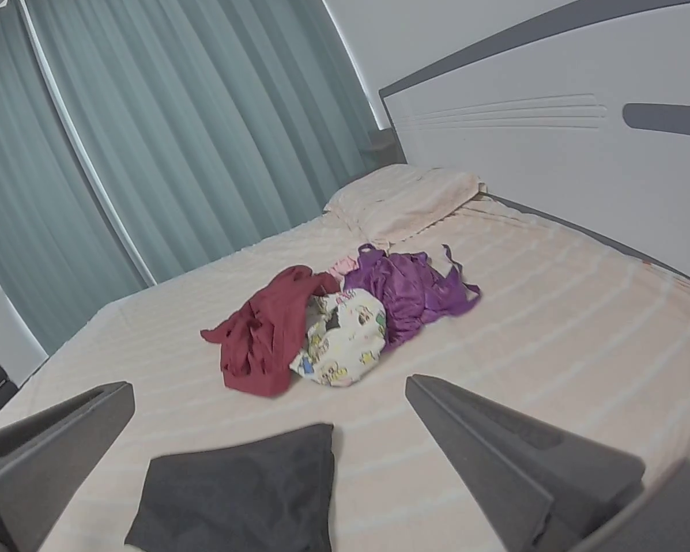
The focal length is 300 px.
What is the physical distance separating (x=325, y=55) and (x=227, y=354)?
165.7 centimetres

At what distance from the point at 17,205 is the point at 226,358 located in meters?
2.33

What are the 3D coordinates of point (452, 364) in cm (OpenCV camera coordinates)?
(17.9, 14.4, 49.3)

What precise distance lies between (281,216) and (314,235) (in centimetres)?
63.4

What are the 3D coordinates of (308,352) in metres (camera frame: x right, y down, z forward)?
(-0.067, 0.150, 0.585)

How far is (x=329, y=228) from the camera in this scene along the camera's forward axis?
1.26 m

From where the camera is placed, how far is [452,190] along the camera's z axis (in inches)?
36.55

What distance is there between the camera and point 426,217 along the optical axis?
932 millimetres

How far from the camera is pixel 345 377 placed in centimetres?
51.3

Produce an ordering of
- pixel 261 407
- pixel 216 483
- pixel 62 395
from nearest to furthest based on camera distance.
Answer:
pixel 216 483, pixel 261 407, pixel 62 395

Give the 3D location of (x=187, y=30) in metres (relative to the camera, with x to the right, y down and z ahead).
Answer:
(-0.820, -1.406, 1.185)

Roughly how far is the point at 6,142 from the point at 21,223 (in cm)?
65.2

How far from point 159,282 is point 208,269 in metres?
0.75

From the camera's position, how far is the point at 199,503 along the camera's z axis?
35.5 centimetres

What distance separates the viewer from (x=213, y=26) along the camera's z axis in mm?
1215

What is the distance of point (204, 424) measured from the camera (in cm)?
52.3

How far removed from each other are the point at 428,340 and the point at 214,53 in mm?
1765

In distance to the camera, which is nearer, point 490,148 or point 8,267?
point 490,148

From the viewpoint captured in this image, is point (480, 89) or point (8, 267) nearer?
point (480, 89)

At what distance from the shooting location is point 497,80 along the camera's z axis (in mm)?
615

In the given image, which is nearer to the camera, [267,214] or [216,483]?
[216,483]

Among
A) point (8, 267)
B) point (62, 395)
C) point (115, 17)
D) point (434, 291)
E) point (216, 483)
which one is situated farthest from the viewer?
point (8, 267)

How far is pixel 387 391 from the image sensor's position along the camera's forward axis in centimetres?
49.1
